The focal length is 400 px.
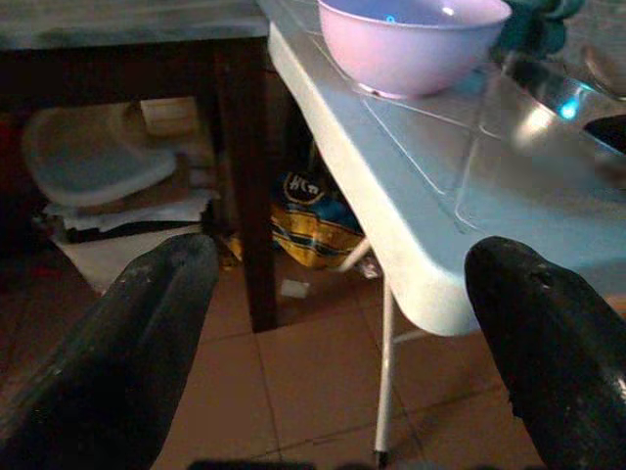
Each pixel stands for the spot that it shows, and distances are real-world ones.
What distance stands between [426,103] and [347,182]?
0.309 feet

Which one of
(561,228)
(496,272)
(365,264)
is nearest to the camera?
(496,272)

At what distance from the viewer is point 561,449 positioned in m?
0.063

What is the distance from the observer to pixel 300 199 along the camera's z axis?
92.9 cm

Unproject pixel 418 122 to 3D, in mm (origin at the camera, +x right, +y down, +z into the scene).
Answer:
(71, -77, 277)

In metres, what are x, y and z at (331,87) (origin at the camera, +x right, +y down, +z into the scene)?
(0.012, -0.116, 0.317)

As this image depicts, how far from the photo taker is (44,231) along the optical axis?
1.020 m

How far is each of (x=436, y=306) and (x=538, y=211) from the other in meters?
0.080

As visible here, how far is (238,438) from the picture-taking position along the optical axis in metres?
0.758

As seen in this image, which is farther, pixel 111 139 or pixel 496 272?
pixel 111 139

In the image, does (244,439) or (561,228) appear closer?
(561,228)

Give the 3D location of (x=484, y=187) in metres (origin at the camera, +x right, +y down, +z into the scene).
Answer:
(0.095, -0.026, 0.224)

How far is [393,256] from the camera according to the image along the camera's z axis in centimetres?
20.9

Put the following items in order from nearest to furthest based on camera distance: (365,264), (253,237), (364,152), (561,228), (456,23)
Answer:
1. (561,228)
2. (364,152)
3. (456,23)
4. (253,237)
5. (365,264)

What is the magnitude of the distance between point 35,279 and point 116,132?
1.375ft

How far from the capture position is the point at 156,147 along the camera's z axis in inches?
36.51

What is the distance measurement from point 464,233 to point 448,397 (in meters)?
0.741

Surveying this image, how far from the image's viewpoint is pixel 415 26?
0.785 feet

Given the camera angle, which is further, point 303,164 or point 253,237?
point 303,164

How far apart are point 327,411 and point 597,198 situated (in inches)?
27.73

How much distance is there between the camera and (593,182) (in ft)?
0.756

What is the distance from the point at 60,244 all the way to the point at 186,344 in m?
0.906

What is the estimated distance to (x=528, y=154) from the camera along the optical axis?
249mm
